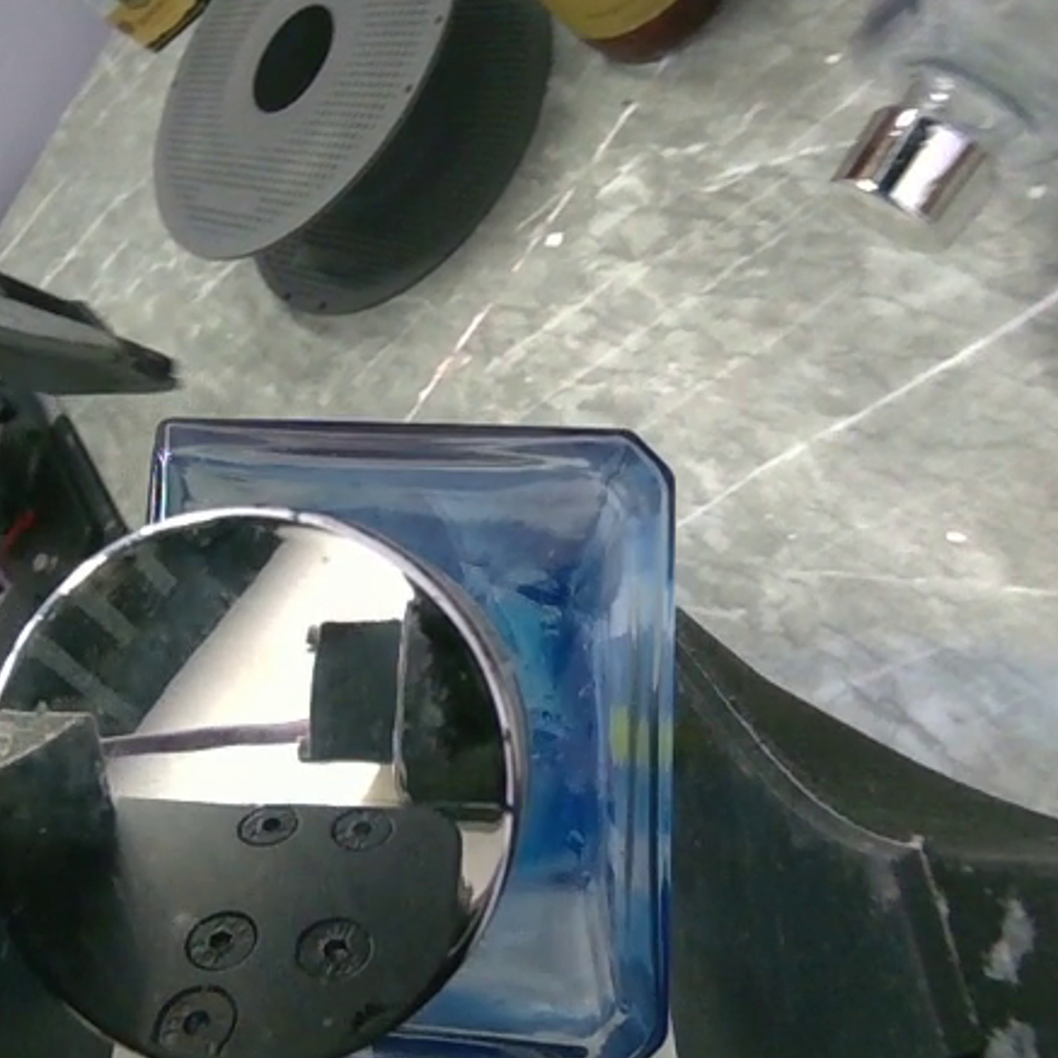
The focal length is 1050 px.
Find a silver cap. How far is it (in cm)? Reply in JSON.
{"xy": [918, 168], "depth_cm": 24.8}
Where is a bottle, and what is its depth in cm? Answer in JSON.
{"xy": [1054, 15], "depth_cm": 22.8}
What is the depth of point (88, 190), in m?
0.732
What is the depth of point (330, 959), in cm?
7.5
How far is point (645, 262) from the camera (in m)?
0.398
